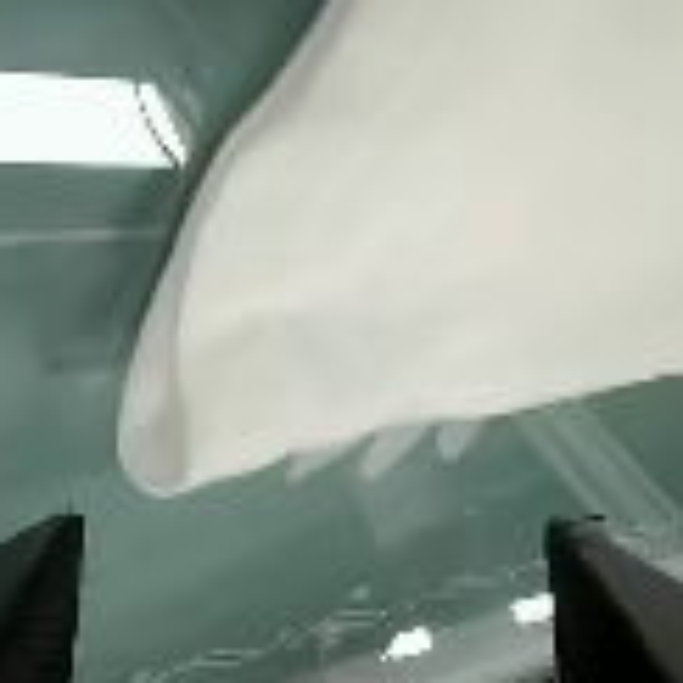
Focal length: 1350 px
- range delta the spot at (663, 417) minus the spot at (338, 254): 0.118 m
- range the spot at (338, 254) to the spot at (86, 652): 0.094 m
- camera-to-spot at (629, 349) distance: 0.276 m
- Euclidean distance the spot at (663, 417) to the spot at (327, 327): 0.133 m
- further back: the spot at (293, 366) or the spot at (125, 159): The spot at (293, 366)
